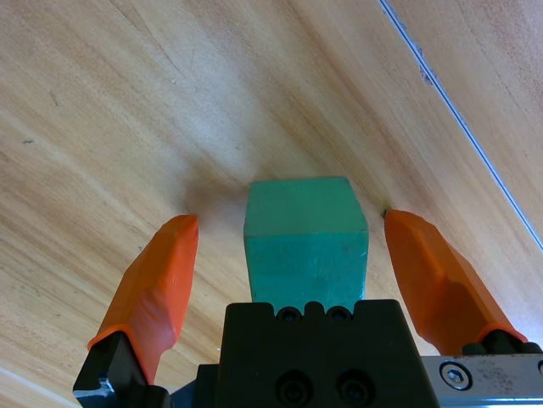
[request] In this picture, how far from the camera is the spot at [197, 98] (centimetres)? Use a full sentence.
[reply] The depth of the spot at [197, 98] is 12.4 centimetres.
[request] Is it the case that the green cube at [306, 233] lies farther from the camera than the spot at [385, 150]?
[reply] No.
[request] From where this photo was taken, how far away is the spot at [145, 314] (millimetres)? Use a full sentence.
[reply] The z-distance from the camera to the spot at [145, 314] is 92 millimetres.
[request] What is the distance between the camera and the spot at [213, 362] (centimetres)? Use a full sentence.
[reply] The depth of the spot at [213, 362] is 20.1 centimetres.
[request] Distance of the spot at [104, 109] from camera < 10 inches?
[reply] Yes.
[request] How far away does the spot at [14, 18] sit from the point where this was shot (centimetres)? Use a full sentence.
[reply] The camera sees the spot at [14, 18] at a depth of 11.2 centimetres.
